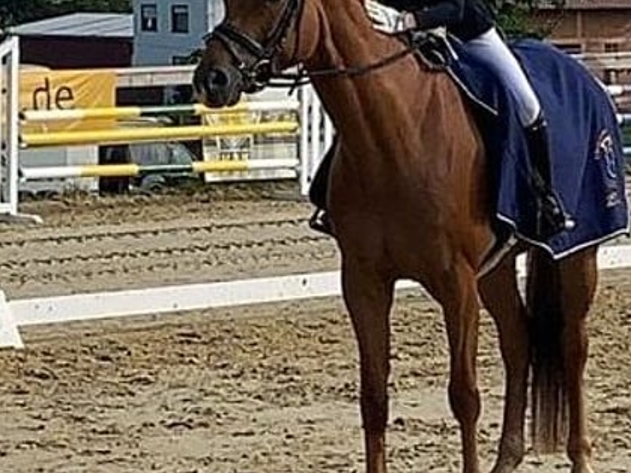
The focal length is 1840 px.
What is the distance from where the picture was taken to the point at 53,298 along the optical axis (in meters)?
8.15

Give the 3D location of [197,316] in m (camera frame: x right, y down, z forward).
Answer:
(-0.52, 0.35, 8.17)

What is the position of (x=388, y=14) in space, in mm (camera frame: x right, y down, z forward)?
(168, -514, 4232)

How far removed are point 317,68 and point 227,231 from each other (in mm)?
7537

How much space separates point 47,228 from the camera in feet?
39.2

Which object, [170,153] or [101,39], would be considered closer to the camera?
[170,153]

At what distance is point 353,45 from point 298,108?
9104 mm

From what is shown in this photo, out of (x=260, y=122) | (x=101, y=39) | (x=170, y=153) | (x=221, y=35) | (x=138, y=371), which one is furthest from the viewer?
(x=101, y=39)

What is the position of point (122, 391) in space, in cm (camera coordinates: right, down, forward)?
(-68, 55, 656)

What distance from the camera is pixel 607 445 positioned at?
5.59 meters

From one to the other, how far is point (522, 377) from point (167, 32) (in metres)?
45.2

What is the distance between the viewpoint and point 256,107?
42.6ft

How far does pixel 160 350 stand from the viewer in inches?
288

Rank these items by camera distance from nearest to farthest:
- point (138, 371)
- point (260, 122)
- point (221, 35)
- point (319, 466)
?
point (221, 35)
point (319, 466)
point (138, 371)
point (260, 122)

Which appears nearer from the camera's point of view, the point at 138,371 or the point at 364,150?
the point at 364,150

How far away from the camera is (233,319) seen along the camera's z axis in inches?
318

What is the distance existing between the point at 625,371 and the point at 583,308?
73.4 inches

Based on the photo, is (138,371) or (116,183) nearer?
(138,371)

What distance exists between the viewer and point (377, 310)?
4.40 m

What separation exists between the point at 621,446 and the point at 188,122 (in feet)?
34.1

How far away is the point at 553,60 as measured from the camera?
491 cm

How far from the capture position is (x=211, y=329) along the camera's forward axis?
7.79 meters

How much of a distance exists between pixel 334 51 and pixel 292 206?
8.92m
